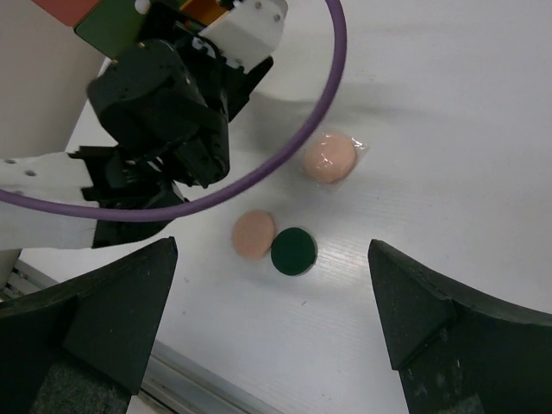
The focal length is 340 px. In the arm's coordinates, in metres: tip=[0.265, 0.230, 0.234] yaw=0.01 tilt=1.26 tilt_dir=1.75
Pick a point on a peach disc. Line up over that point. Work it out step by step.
Peach disc: pixel (254, 234)
Going straight down, the gripper lands at: (378, 291)
Error right in the image ≈ -0.135 m
Error up in the image ≈ 0.070 m
Image right, in the arm's axes = (cos(yaw), sin(yaw)) = (cos(0.01), sin(0.01)) = (1.000, 0.010)
Image up, in the arm's axes = (-sin(yaw), cos(yaw)) = (-0.010, 1.000)
Move = error right × image right + error up × image up = -0.135 × (1.000, 0.010) + 0.070 × (-0.010, 1.000) = (-0.136, 0.069) m
New position = tip + move = (0.265, 0.230) + (-0.136, 0.069) = (0.129, 0.299) m
Length of the move = √((-0.136)² + 0.069²) = 0.153 m
Lined up before moving (within 0.02 m)? 0.153 ≥ 0.02, so no
